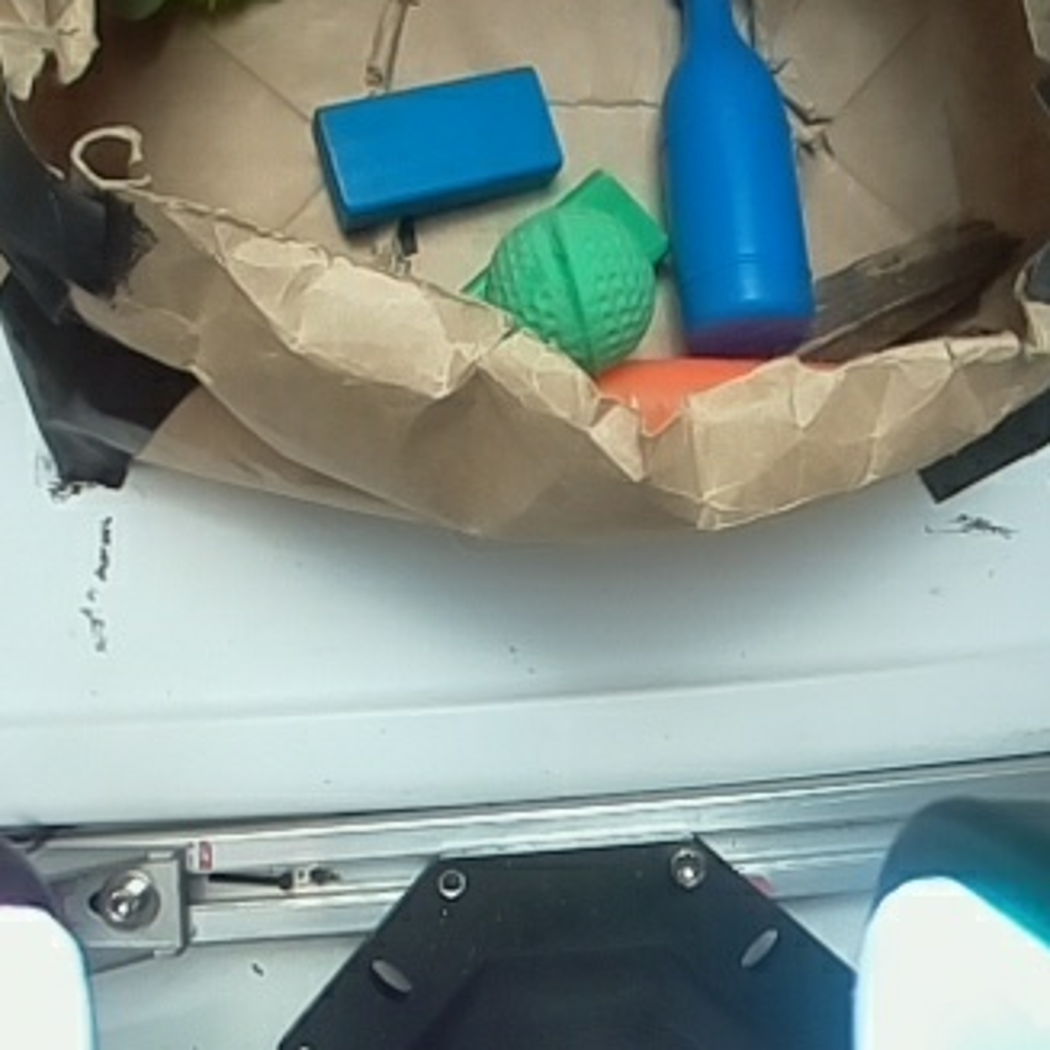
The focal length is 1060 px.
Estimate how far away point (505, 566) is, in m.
0.302
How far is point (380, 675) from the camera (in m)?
0.300
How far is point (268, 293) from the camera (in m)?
0.191
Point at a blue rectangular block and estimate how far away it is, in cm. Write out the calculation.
Location: (447, 142)
Endpoints: (426, 89), (452, 208)
Apparent span = sqrt((452 - 426)**2 + (208 - 89)**2) = 122 px
True span ~ 3.3 cm
Depth = focal length * true span / apparent span = 1060 * 3.3 / 122 = 28.7 cm
